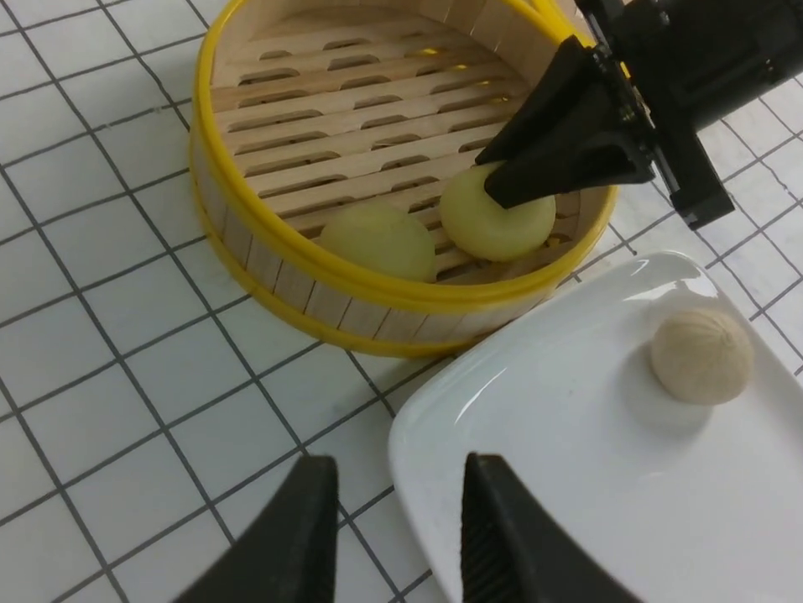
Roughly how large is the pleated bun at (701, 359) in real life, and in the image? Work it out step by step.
Physical size ≈ 5.2 cm
Endpoints: (701, 306), (701, 405)
Size in the image = 405 - 306 = 99 px
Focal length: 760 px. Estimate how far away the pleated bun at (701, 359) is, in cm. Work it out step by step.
Distance from the camera = focal length * physical size / size in the image = 760 * 5.2 / 99 = 39.9 cm
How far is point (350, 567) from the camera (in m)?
0.333
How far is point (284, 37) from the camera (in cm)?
41.7
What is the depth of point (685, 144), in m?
0.283
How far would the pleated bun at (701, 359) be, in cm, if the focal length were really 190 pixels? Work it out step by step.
Distance from the camera = focal length * physical size / size in the image = 190 * 5.2 / 99 = 10.0 cm
